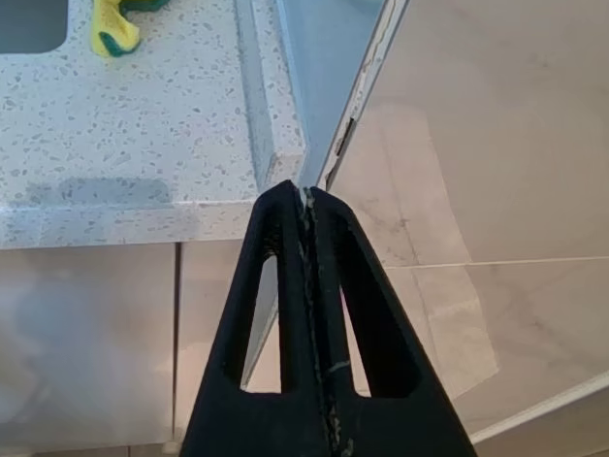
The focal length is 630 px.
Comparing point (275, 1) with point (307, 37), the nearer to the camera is point (307, 37).
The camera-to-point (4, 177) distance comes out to 11.1 in.
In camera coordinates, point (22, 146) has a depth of 11.5 in.
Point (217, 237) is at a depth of 12.1 in.
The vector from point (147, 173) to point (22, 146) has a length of 2.4 in.
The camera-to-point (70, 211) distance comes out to 11.1 in.
